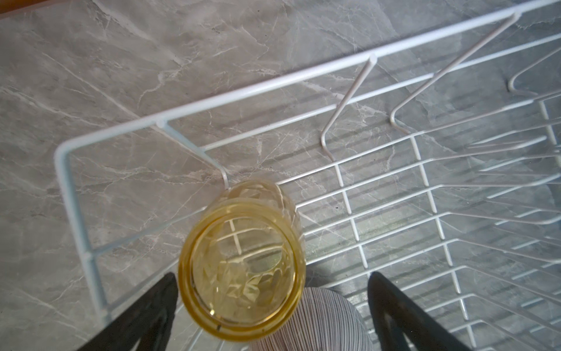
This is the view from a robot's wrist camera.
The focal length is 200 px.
Operator: Assess if the point at (x=235, y=313) is at a larger distance from the camera than the point at (x=345, y=312).
Robot: No.
Operator: What depth would a depth sensor at the camera report for the point at (x=64, y=56)?
Robot: Around 206 mm.
Operator: Looking at this photo, what's the depth of the point at (x=381, y=285)?
Robot: Around 85 mm.
